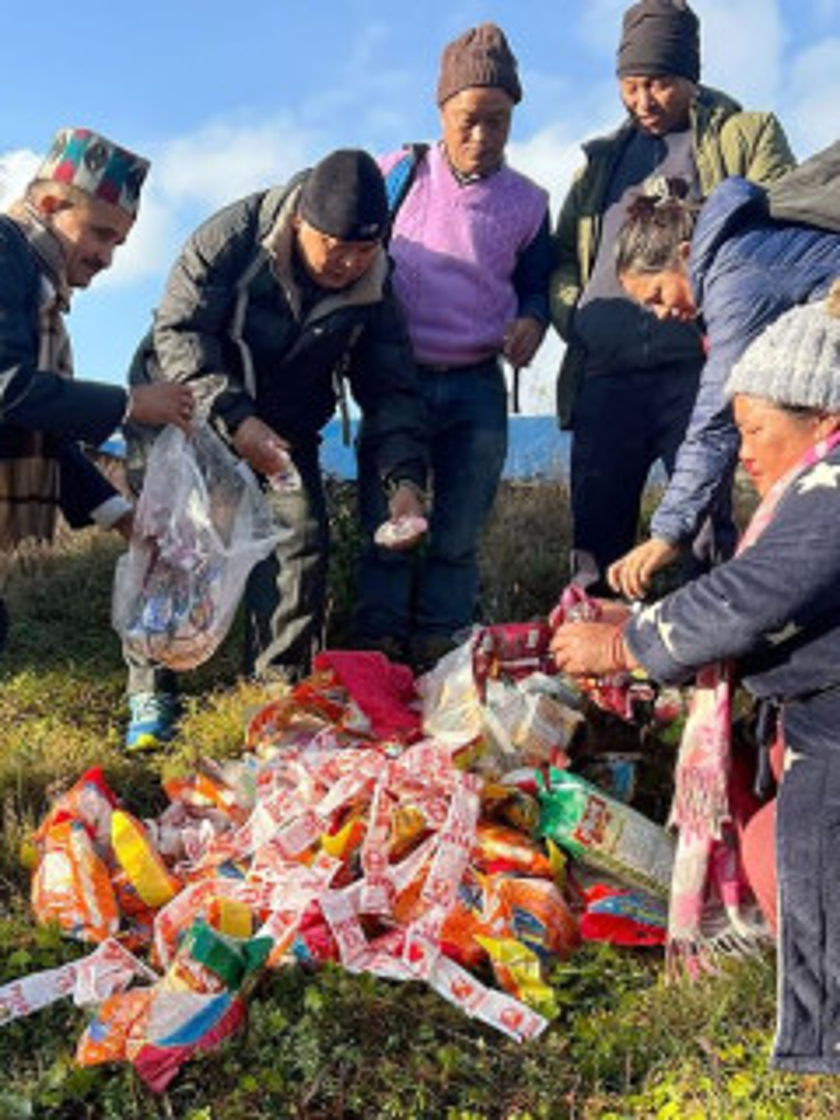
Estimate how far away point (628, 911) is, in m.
2.764
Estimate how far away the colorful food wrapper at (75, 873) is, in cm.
282.2
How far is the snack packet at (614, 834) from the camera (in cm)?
285.7
